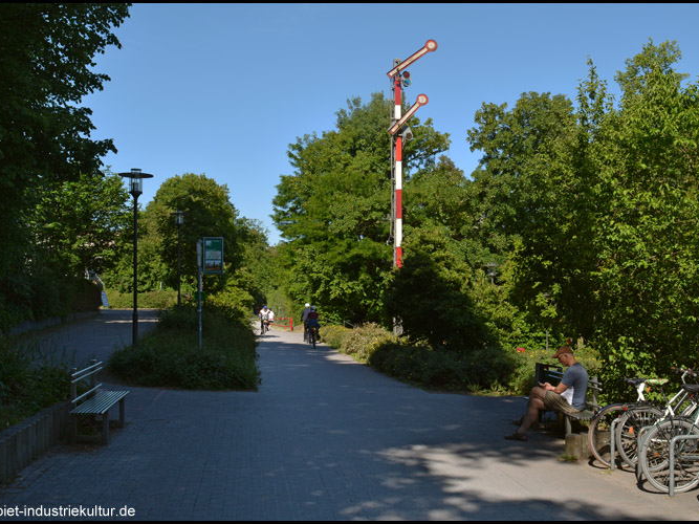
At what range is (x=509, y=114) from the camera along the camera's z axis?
41.2m

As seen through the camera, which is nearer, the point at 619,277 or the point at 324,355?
the point at 619,277

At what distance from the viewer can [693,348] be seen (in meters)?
9.29

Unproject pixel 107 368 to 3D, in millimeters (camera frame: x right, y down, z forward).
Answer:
(-5086, 2244, 16295)

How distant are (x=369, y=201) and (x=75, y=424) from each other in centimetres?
3030

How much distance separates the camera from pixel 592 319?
11784 millimetres

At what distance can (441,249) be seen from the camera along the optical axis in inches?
908

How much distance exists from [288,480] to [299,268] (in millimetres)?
35352

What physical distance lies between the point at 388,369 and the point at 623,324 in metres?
11.3

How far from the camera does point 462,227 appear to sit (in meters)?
41.3

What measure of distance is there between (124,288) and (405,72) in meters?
58.5

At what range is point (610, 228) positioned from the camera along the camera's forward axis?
29.5ft

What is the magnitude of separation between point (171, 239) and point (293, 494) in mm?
41661

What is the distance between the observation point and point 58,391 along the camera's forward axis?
399 inches

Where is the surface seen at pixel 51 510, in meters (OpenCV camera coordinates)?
(-2.40, 2.01, 6.28)

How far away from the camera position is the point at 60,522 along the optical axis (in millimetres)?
5964

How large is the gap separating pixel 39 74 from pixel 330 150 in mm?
29688

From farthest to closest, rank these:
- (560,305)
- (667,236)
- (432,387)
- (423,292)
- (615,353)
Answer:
(423,292) → (432,387) → (560,305) → (615,353) → (667,236)

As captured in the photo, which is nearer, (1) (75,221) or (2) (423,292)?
(2) (423,292)

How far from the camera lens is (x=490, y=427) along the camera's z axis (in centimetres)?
1073

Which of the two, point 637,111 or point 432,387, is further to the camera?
point 432,387

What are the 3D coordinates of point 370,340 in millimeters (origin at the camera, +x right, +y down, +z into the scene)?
(764, 2801, 26989)

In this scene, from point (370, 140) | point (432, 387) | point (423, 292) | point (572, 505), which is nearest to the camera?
point (572, 505)
